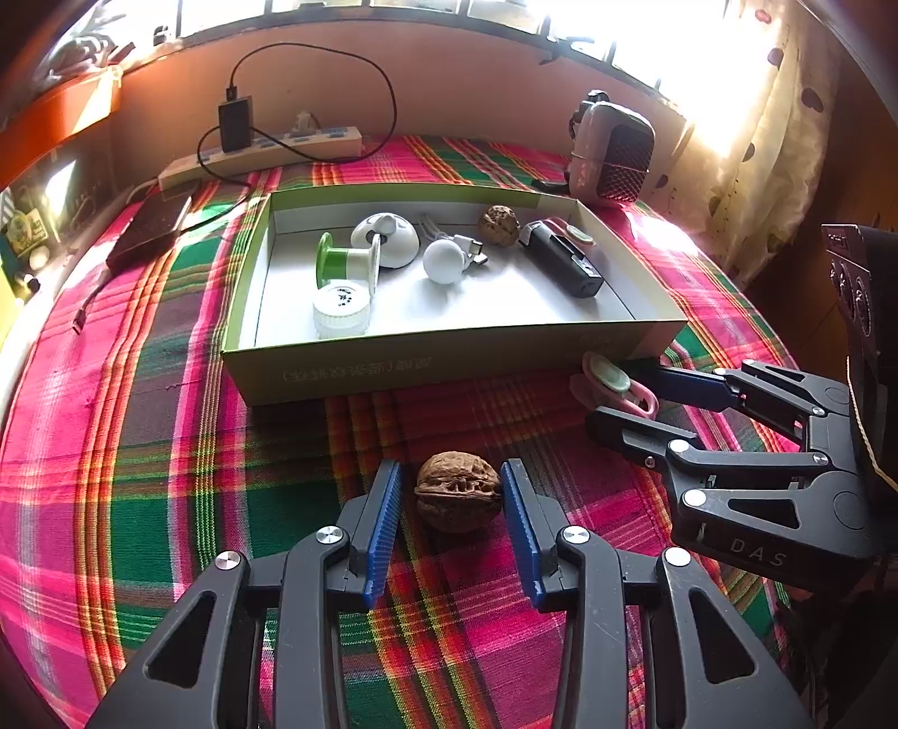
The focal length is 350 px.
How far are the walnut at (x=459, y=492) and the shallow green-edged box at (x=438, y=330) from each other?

Roughly 5.7 cm.

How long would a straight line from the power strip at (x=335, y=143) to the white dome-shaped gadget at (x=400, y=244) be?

Roughly 24.5 cm.

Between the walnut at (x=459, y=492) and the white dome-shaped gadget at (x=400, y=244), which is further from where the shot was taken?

The white dome-shaped gadget.

